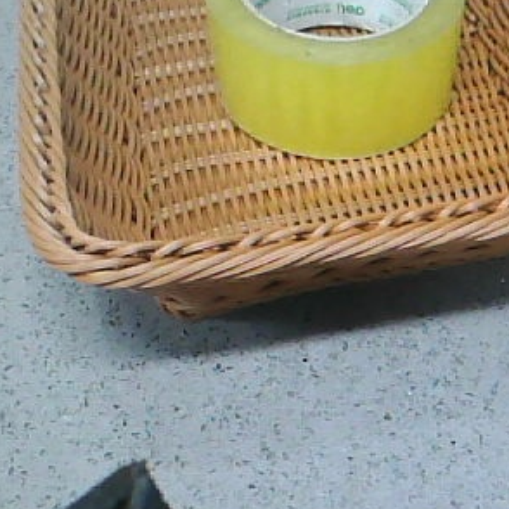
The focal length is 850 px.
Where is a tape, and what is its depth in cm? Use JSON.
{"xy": [314, 94], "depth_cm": 34.1}
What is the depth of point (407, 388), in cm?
32.3
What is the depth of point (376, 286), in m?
0.35
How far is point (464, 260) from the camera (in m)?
0.33
